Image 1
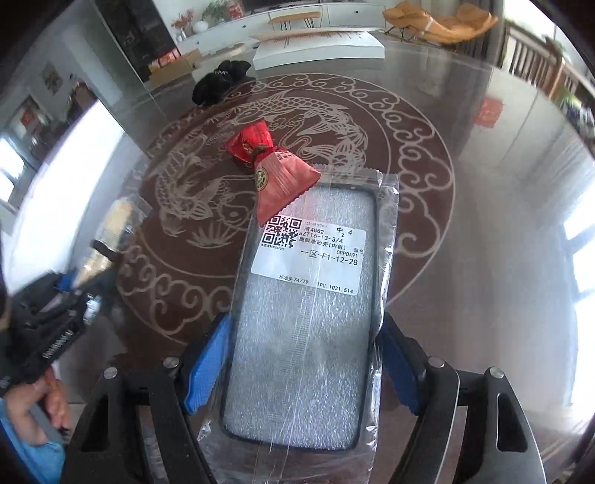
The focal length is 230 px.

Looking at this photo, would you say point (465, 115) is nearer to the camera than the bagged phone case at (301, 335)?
no
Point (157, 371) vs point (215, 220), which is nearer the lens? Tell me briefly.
Point (157, 371) is the nearer one.
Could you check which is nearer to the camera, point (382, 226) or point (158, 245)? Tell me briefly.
Looks like point (382, 226).
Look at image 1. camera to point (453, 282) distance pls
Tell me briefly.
Around 12.2 centimeters.
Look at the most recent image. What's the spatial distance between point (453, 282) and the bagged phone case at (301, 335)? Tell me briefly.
Roughly 10.1 centimeters.
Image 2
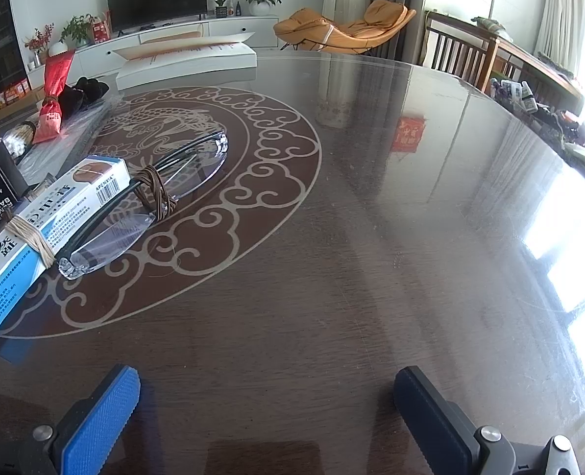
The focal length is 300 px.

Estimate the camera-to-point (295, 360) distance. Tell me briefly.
Maybe 11.6 centimeters.
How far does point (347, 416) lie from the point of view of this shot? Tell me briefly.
It's about 10.1 centimeters away.
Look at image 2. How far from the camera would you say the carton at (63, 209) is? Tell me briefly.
It's about 13.6 centimeters away.
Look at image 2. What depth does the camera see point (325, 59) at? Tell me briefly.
Point (325, 59) sits about 47.0 centimeters away.
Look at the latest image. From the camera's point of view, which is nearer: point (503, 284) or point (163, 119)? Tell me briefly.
Going with point (503, 284).
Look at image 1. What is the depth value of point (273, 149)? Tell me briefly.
That's 12.8 centimeters.
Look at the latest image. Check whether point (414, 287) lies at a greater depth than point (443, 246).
no
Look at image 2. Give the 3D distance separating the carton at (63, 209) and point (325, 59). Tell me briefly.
48.8 centimeters
